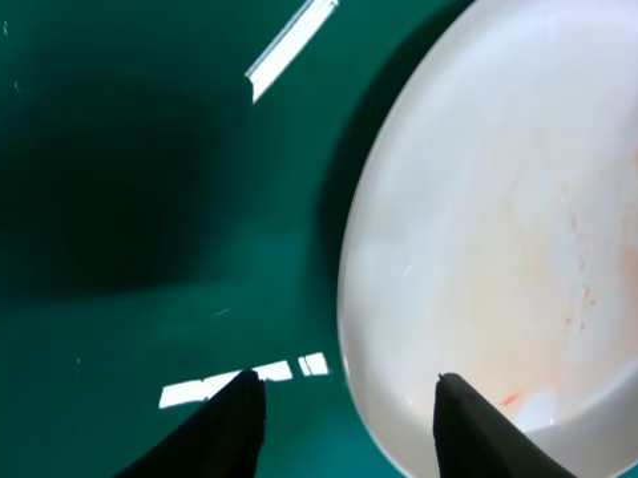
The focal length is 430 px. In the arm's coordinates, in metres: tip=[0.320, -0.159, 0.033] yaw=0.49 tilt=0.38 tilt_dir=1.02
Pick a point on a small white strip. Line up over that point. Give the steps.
Small white strip: at (309, 20)
Going straight down, the gripper lands at: (307, 321)
Offset right in the image: about 0.002 m
Offset up in the image: about 0.082 m
Image right, in the arm's axes = (cos(yaw), sin(yaw)) = (cos(0.49), sin(0.49)) = (0.882, 0.471)
Image up, in the arm's axes = (-sin(yaw), cos(yaw)) = (-0.471, 0.882)
Move = offset right * image right + offset up * image up = 0.002 * (0.882, 0.471) + 0.082 * (-0.471, 0.882) = (-0.037, 0.073) m
Goal = tip + move = (0.320, -0.159) + (-0.037, 0.073) = (0.283, -0.086) m
Length of the move = sqrt((-0.037)^2 + 0.073^2) = 0.082 m
Lined up before the move (within 0.02 m)? 0.082 >= 0.02, so no
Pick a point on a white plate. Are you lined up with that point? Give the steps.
White plate: at (556, 270)
Going straight down, the gripper lands at: (307, 321)
Offset right in the image: about 0.086 m
Offset up in the image: about 0.008 m
Image right, in the arm's axes = (cos(yaw), sin(yaw)) = (cos(0.49), sin(0.49)) = (0.882, 0.471)
Image up, in the arm's axes = (-sin(yaw), cos(yaw)) = (-0.471, 0.882)
Move = offset right * image right + offset up * image up = 0.086 * (0.882, 0.471) + 0.008 * (-0.471, 0.882) = (0.072, 0.048) m
Goal = tip + move = (0.320, -0.159) + (0.072, 0.048) = (0.392, -0.111) m
Length of the move = sqrt(0.072^2 + 0.048^2) = 0.087 m
Lined up (within 0.02 m)? 0.087 >= 0.02, so no
